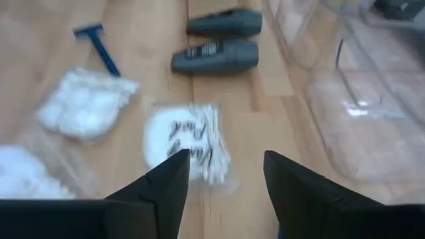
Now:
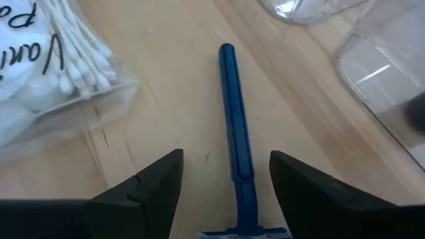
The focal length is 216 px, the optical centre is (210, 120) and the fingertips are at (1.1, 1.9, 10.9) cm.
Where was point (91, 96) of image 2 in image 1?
[212, 183]
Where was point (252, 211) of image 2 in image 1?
out of view
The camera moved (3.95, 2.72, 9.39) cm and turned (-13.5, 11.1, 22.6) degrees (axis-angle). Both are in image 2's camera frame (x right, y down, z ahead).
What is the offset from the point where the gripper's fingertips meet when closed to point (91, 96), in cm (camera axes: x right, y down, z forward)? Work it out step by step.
In image 1: (212, 183)
Lens distortion: small
Corrected for the turn = (212, 183) rotated by (13.5, -11.1, -22.6) degrees = (185, 134)
Shift in x = 185 - 91 = 94 px
Pixels from centre = 185 - 210 = -25 px
Depth = (focal length * move right - pixels from centre * move ahead) / shift = (216 * 3.95 - (-25) * 9.39) / 94 = (853.2 - (-234.75)) / 94 = 1087.95 / 94 = 11.6 cm
Right of the camera = (x - centre x) * depth / focal length = (91 - 210) * 11.6 / 216 = -6.4 cm
Down from the camera = (y - centre y) * depth / focal length = (96 - 120) * 11.6 / 216 = -1.3 cm
Offset = (right, down, depth) - fingertips = (-6.4, -1.3, 11.6) - (1.1, 1.9, 10.9) = (-7.5, -3.2, 0.7) cm
Between the fingers? no
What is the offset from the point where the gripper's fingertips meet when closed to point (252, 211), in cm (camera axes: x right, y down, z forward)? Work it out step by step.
In image 1: out of view, so can't triangulate
Depth: about 9.5 cm
Right of the camera = (x - centre x) * depth / focal length = (252 - 210) * 9.5 / 216 = 1.8 cm
Down from the camera = (y - centre y) * depth / focal length = (211 - 120) * 9.5 / 216 = 4.0 cm
Offset = (right, down, depth) - fingertips = (1.8, 4.0, 9.5) - (1.1, 1.9, 10.9) = (0.7, 2.1, -1.4) cm
Between the fingers? maybe
